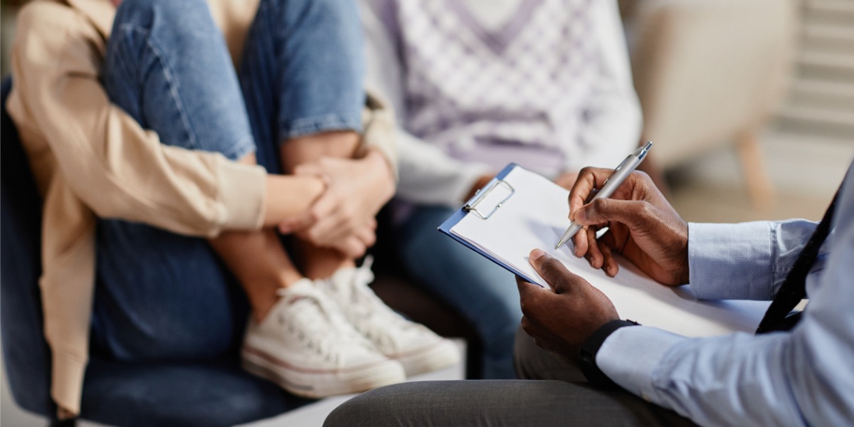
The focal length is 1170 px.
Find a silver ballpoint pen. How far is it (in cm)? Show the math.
Pixel: (610, 185)
Edges: (555, 248), (650, 141)
Span in the image = sqrt((650 - 555)^2 + (248 - 141)^2) = 143 px
Physical span: about 13.1 cm
Depth = focal length * physical span / span in the image = 1170 * 13.1 / 143 = 107.2 cm
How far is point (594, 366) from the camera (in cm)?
98.3
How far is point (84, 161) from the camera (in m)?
1.22
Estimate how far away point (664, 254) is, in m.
1.08
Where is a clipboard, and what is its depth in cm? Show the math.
Pixel: (543, 225)
Edges: (466, 201), (751, 332)
Span in the image = sqrt((751 - 466)^2 + (332 - 201)^2) = 314 px
Physical span: about 28.2 cm
Depth = focal length * physical span / span in the image = 1170 * 28.2 / 314 = 105.1 cm
